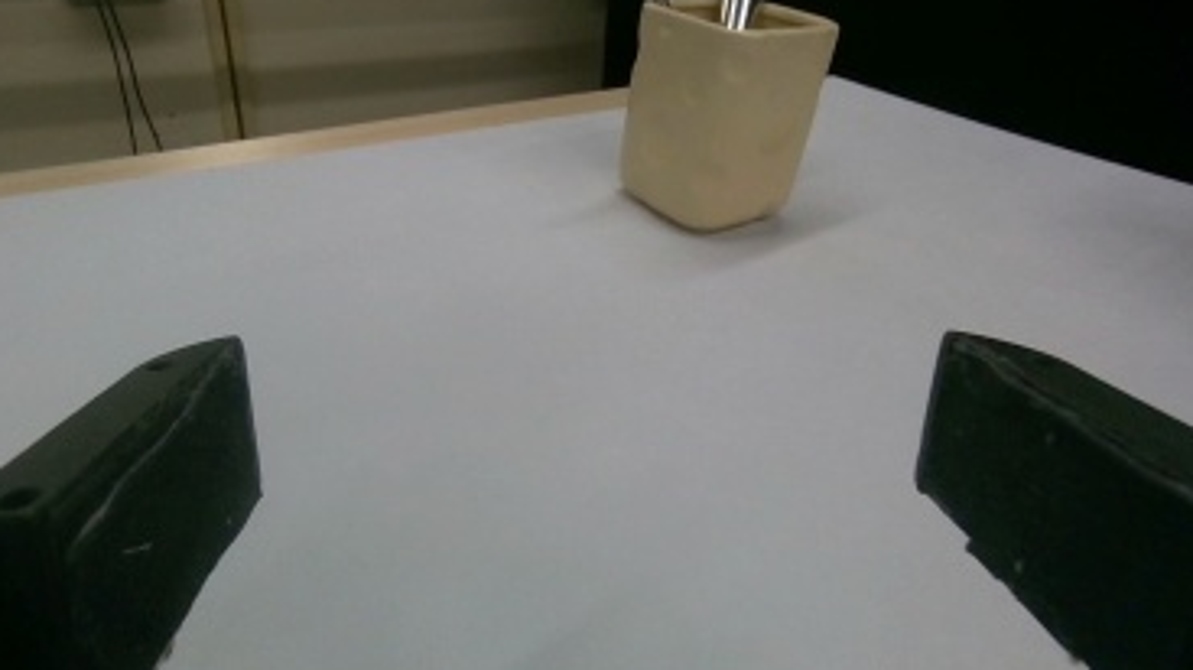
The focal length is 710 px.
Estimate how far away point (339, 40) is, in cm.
151.2
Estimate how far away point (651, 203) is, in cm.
40.3
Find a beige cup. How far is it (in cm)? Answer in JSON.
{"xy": [726, 82], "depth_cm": 34.2}
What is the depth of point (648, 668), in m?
0.183
